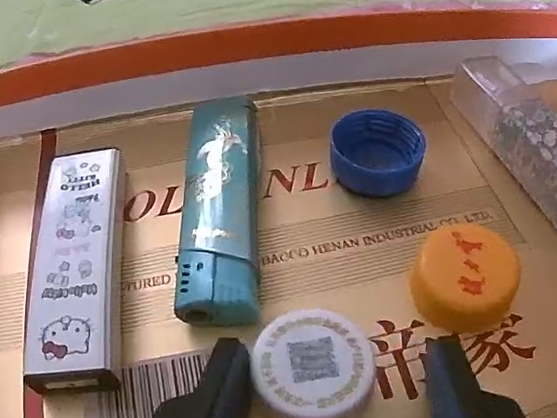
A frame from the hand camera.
If the arm swaps the places of the teal lighter @ 219,259 and the QR code @ 311,357, which way does the teal lighter @ 219,259 travel in the image, right or left?
Right.
From the camera's angle, does the yellow-orange cap @ 465,275 head right if it's pushed away from the teal lighter @ 219,259?
Yes.
A person faces the camera. To push the yellow-orange cap @ 465,275 toward the QR code @ 311,357, which way should they slide it, their left or right?
Right.
Calling sorted(objects, key=lambda o: o.y) on pixel coordinates with y pointing down, which is last, the QR code @ 311,357 or the blue cap @ 378,146?
The QR code.
Which is nearer to bumping into the bottom border of the picture: the blue cap @ 378,146 or the yellow-orange cap @ 465,275?
The yellow-orange cap.
